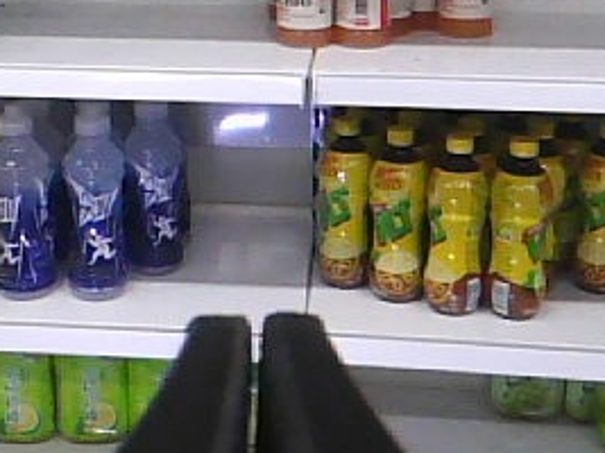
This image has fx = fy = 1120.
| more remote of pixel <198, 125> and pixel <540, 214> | Pixel <198, 125>. |
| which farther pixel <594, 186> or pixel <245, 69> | Pixel <594, 186>. |
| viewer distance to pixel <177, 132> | 1.23 meters. |
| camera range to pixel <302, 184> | 1.36 meters. |
